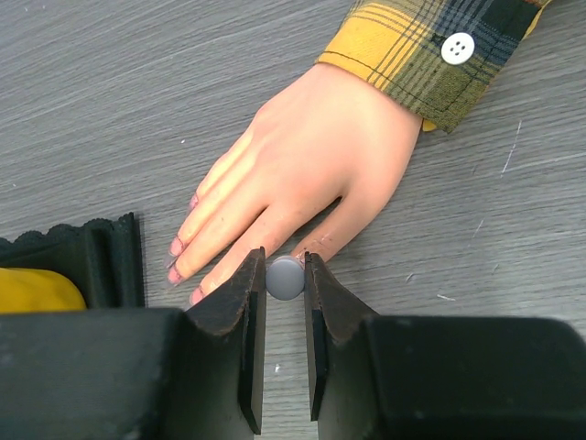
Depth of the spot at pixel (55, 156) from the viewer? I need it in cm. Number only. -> 26.8
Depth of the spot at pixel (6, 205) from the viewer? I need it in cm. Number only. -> 27.5
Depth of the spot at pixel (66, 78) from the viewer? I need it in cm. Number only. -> 27.7
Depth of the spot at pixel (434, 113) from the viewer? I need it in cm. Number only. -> 15.4
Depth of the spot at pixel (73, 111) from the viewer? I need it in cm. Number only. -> 26.9
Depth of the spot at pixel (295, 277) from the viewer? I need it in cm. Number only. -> 12.8
